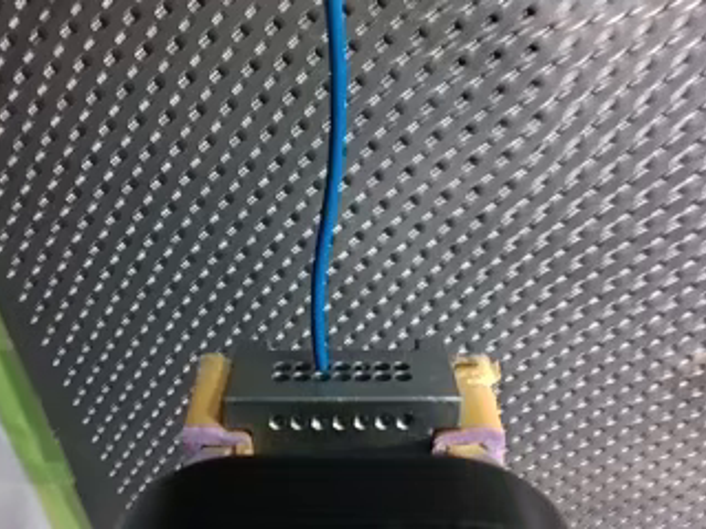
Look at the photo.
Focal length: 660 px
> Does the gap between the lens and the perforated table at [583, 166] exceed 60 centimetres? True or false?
False.
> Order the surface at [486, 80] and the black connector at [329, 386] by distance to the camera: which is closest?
The black connector at [329, 386].
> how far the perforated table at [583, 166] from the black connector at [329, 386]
34.1 centimetres.
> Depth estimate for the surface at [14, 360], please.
50.9 centimetres.
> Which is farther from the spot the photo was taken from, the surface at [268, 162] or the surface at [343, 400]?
The surface at [268, 162].
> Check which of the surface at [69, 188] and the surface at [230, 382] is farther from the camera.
The surface at [69, 188].
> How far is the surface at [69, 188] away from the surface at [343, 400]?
38.2 centimetres.
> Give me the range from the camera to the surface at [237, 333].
48.5 centimetres.
